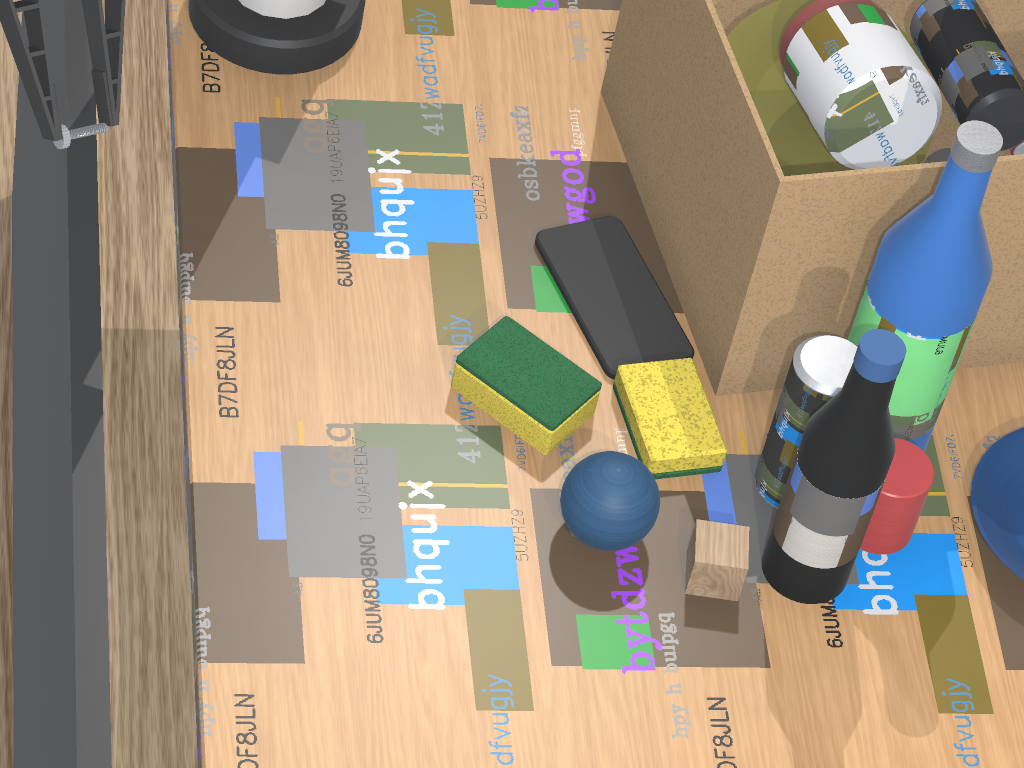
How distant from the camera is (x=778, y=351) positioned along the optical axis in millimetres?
2400

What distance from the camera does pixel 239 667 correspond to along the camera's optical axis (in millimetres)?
2213

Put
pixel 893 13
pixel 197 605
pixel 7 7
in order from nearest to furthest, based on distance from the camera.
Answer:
pixel 7 7, pixel 197 605, pixel 893 13

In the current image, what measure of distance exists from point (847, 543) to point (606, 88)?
479mm

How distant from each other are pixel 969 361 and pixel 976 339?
0.02 meters

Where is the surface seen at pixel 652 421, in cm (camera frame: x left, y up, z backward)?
(-9.6, -2.6, -236.6)

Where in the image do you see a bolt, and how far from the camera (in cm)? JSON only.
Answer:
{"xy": [78, 133], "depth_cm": 207.9}

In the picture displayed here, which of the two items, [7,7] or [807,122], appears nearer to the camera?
[7,7]

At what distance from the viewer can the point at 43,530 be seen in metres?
2.55

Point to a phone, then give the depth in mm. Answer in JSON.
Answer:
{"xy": [612, 294], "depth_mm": 2458}

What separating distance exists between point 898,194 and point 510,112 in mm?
384

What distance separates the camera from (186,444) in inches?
92.14

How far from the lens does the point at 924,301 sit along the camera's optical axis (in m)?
2.26

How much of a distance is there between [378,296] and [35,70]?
44.9 centimetres

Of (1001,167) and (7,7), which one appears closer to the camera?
(7,7)

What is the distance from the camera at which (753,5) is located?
256.3 cm

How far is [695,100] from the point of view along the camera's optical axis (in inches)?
94.38

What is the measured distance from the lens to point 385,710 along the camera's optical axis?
220.8 centimetres

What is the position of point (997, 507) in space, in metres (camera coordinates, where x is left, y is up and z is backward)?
(-0.335, -0.085, -2.380)
